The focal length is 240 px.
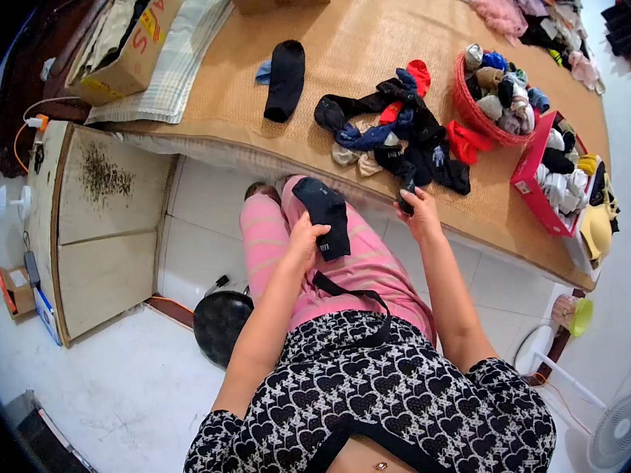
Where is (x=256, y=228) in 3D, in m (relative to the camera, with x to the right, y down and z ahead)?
(-0.138, -0.019, 0.557)

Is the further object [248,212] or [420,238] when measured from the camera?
[248,212]

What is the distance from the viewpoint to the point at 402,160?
0.49 m

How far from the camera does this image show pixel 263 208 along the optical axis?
1.853 ft

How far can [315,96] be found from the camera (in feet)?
1.70

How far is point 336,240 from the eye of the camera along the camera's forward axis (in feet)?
1.51

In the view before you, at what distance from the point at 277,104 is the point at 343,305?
0.47 metres

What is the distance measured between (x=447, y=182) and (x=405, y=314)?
320 millimetres

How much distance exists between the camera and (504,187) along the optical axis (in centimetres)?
49.7

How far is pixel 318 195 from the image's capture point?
1.591ft

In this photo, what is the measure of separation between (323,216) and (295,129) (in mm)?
225

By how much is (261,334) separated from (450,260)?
13.70 inches

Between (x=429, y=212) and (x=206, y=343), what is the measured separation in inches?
32.96

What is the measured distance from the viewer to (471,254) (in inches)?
37.50

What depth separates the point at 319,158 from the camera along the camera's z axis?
53.0 cm

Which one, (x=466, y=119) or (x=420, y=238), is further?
(x=466, y=119)

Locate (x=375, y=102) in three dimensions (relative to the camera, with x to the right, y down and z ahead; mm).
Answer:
(135, -313, 494)

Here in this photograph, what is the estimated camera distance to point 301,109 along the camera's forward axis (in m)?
0.52

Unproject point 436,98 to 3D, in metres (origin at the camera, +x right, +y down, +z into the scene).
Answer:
(0.307, -0.360, 0.498)

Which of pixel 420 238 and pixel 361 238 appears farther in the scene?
pixel 361 238

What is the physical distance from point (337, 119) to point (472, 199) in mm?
383
